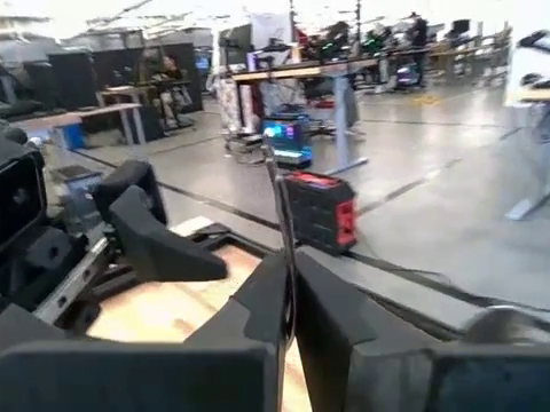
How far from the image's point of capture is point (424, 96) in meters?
5.482

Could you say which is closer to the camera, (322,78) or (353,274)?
(353,274)

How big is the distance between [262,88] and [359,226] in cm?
220.4

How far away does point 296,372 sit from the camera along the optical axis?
0.439m

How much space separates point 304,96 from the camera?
149.01 inches

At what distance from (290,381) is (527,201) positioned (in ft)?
8.463

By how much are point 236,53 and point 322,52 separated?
45.52 inches

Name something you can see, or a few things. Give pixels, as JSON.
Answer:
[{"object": "thin metal utensil handle", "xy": [282, 223]}]

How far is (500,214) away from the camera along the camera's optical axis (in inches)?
91.39

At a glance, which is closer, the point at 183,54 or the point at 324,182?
the point at 324,182

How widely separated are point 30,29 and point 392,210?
186.06 inches

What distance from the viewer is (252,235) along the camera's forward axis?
8.091ft

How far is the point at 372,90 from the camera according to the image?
575.9cm

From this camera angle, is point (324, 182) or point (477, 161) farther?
point (477, 161)

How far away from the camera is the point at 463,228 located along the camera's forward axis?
87.41 inches

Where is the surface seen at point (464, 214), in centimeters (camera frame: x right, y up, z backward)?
(117.8, -5.3, -237.3)

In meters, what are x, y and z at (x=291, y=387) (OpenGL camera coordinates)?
(0.018, -0.205, -0.420)

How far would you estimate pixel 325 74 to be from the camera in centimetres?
316.8
